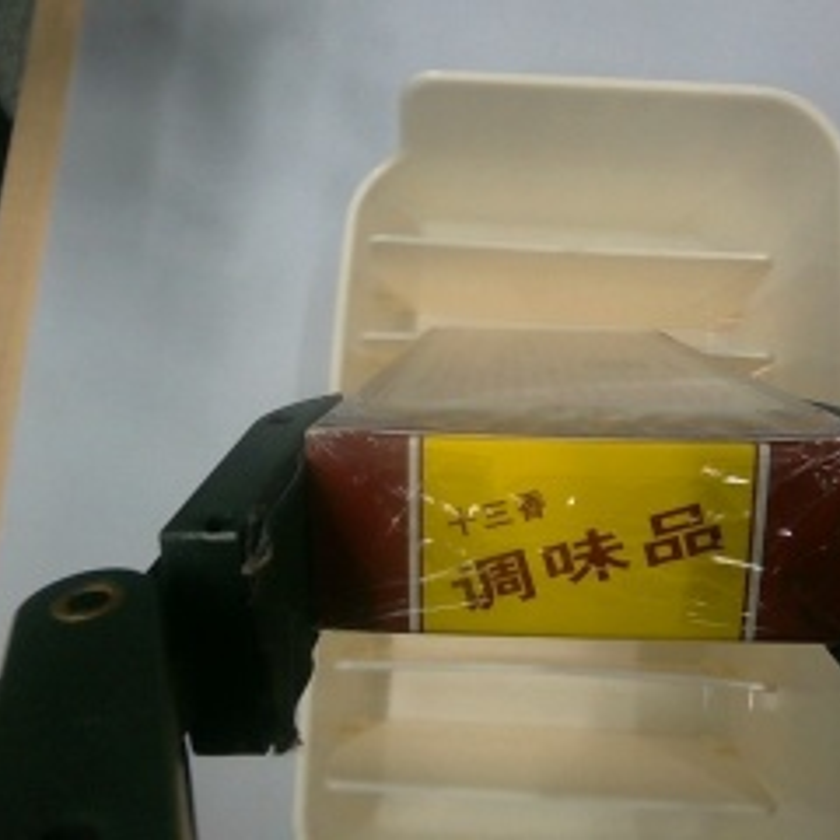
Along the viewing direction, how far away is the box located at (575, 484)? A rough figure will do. 0.08 m.
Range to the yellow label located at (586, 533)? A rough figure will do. 0.08 m.
